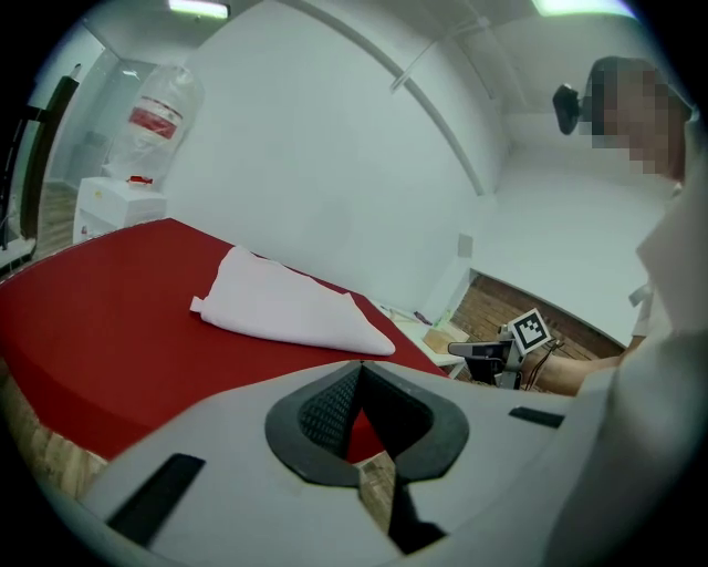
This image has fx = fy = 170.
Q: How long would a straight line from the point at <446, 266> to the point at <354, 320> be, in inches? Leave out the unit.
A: 50
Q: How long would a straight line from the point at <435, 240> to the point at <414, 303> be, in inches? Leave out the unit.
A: 23
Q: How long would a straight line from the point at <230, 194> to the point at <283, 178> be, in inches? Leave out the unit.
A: 10
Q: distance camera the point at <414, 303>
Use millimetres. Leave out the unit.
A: 1443
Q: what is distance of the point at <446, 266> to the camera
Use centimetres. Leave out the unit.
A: 147
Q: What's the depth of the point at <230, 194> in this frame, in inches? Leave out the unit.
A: 23
